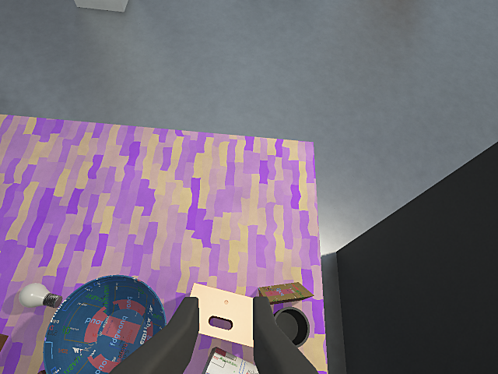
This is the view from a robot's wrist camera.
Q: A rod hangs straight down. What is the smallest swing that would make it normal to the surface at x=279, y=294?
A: 68 deg.
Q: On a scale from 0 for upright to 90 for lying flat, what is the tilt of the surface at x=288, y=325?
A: 90 deg.
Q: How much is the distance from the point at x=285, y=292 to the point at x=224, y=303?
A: 91 mm.
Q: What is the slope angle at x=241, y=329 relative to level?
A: 0 deg.
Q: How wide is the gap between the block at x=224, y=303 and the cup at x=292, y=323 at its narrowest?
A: 19 mm.
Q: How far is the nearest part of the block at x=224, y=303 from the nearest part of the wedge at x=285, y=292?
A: 4 mm.
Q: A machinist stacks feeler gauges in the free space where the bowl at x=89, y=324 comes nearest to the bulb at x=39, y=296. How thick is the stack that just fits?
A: 40 mm.
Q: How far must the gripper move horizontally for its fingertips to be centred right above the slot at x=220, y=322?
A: 3 mm.
